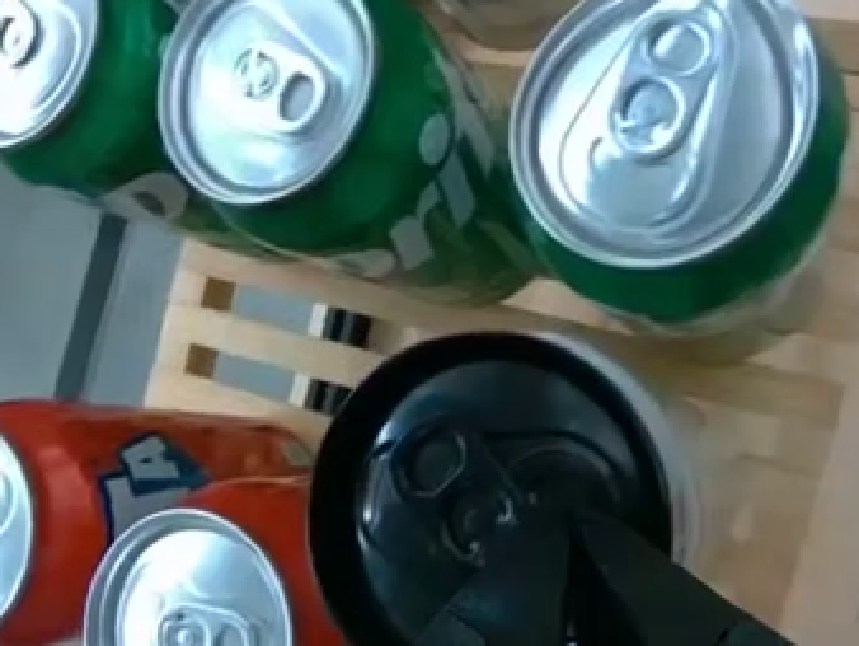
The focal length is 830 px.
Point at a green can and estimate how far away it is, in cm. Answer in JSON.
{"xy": [59, 8], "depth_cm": 19.3}
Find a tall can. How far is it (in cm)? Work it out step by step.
Pixel: (679, 103)
Edges: (513, 111), (839, 176)
Span in pixels = √((839 − 513)² + (176 − 111)²) = 332 px
Real span ≈ 5.9 cm
Distance = focal length × real span / span in pixels = 830 × 5.9 / 332 = 14.8 cm
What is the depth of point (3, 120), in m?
0.20
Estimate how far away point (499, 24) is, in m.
0.26
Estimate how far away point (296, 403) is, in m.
0.31
